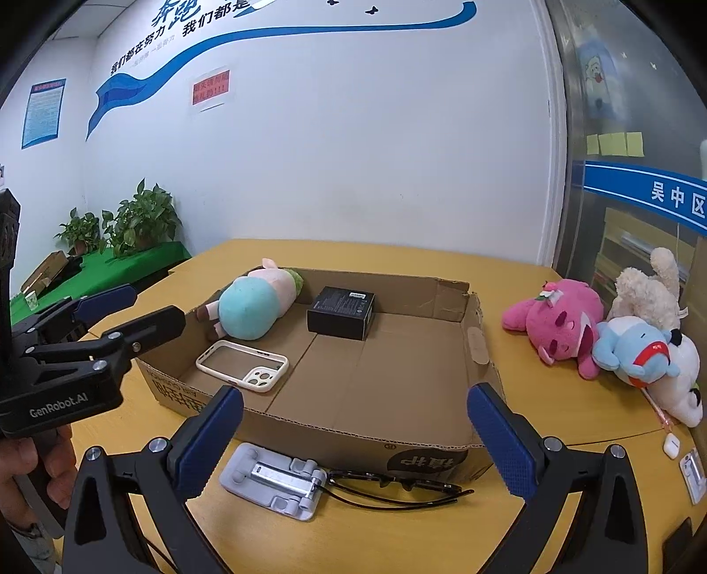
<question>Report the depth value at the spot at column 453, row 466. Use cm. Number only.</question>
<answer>19.7</answer>
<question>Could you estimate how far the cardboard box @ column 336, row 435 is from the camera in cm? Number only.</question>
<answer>20.1</answer>
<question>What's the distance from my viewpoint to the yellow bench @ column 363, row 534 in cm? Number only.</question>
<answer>18.0</answer>
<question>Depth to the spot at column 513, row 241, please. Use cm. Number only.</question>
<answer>83.8</answer>
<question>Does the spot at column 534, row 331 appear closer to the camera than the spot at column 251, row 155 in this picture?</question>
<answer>Yes.</answer>
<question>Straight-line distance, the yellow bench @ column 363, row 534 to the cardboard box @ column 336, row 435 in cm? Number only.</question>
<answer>10.7</answer>
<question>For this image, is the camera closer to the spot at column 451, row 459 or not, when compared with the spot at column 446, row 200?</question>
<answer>Yes.</answer>
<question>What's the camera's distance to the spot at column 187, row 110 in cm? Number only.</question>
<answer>82.5</answer>
